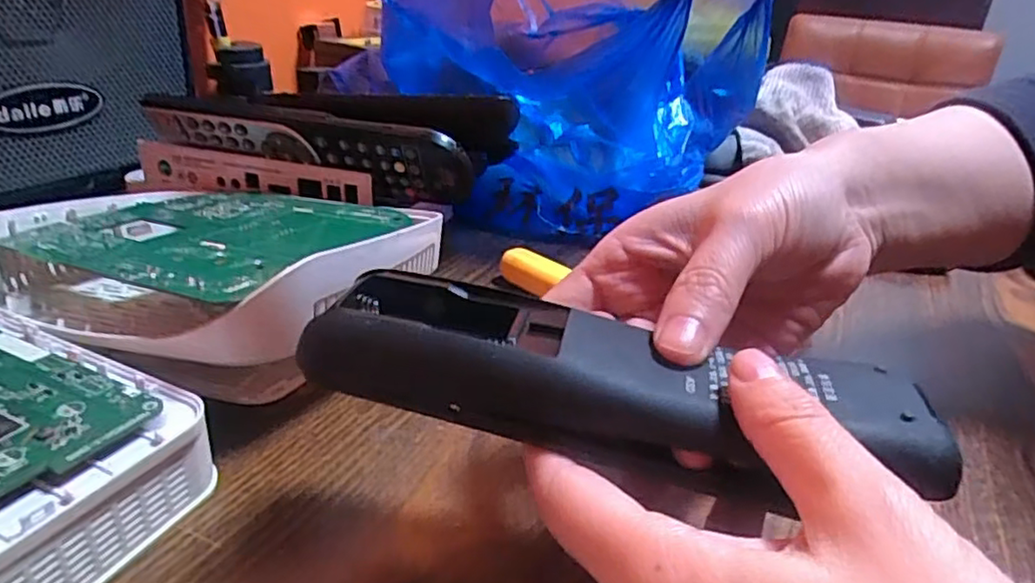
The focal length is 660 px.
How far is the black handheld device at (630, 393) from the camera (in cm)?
17.4
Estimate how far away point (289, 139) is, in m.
0.350
